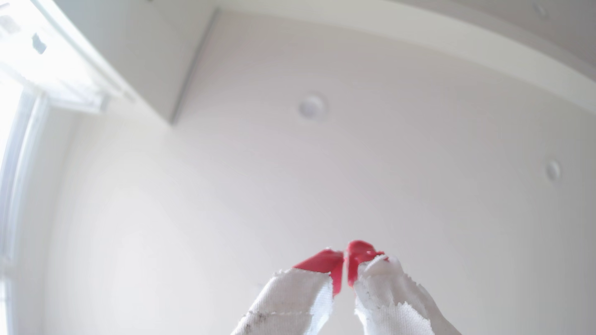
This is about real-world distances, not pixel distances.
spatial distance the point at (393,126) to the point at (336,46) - 17.8 cm.
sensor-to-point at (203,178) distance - 60.9 cm.
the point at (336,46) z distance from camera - 64.9 cm.
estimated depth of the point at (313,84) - 63.4 cm.
